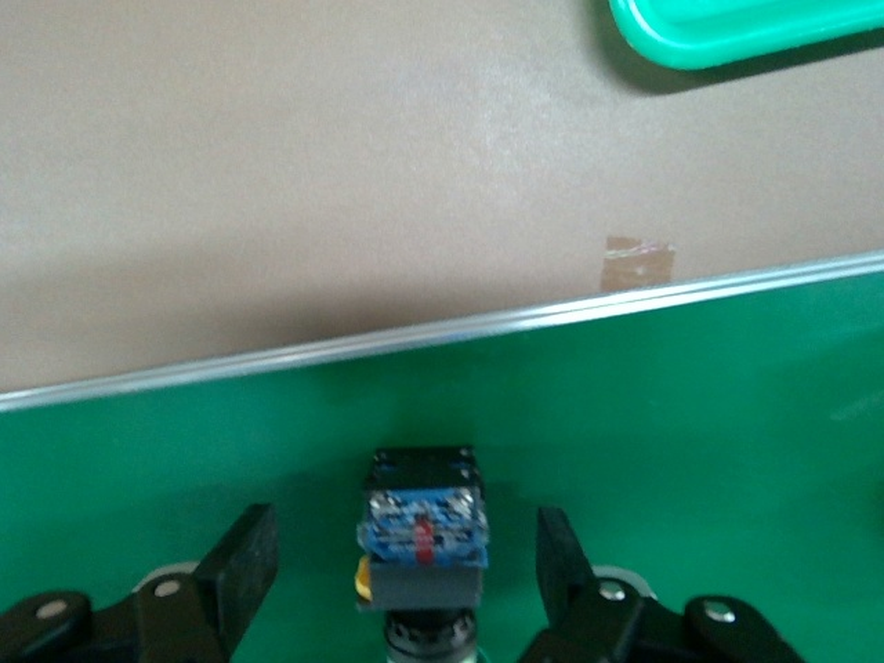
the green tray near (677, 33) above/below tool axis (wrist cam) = Up 16.2 cm
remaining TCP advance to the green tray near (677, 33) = 4.2 cm
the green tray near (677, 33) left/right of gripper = Right
